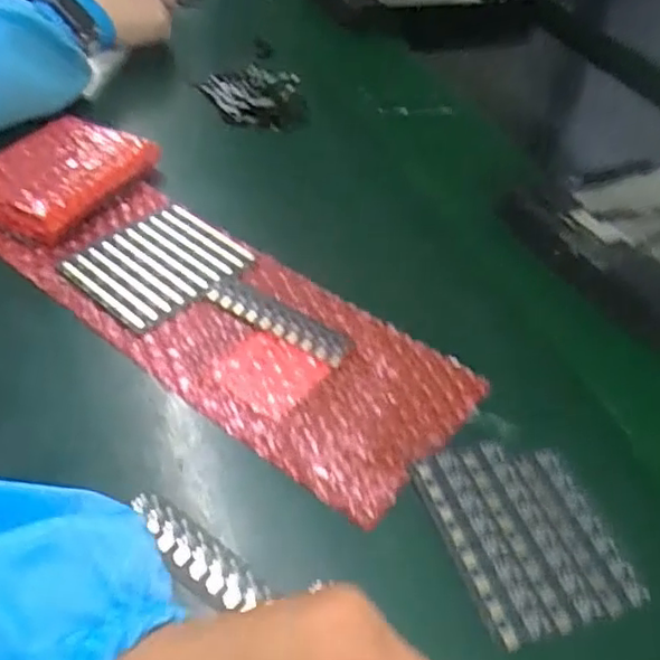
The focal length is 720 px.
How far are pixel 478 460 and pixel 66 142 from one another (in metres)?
0.36

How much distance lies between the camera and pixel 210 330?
1.368ft

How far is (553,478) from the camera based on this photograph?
0.36 meters

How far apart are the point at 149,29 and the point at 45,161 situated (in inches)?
11.33

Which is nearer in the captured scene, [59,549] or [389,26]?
[59,549]

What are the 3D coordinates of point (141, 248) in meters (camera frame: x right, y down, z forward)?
(-0.123, -0.053, 0.464)

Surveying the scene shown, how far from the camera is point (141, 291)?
0.44m

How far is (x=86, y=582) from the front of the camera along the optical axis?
21.7 cm

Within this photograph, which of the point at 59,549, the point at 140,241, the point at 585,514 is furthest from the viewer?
the point at 140,241

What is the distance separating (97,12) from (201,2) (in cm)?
26.1

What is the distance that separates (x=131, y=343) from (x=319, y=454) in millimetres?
130

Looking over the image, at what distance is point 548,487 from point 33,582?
9.59 inches

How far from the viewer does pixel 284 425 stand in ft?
1.23

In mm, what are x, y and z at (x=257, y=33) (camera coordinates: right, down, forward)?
(-83, -341, 825)

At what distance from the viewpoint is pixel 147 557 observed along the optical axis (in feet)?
0.77

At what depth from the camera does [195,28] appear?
0.84m

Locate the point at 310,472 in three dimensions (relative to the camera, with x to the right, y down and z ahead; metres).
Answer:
(-0.010, 0.070, 0.355)

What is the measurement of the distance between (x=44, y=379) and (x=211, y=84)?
347 mm

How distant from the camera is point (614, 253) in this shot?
487 millimetres

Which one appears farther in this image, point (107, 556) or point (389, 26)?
point (389, 26)

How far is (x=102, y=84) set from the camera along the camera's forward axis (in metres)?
0.65

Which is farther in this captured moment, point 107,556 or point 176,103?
point 176,103

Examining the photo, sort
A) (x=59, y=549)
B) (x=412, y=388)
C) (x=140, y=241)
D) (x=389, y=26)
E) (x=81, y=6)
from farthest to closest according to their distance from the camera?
1. (x=389, y=26)
2. (x=81, y=6)
3. (x=140, y=241)
4. (x=412, y=388)
5. (x=59, y=549)
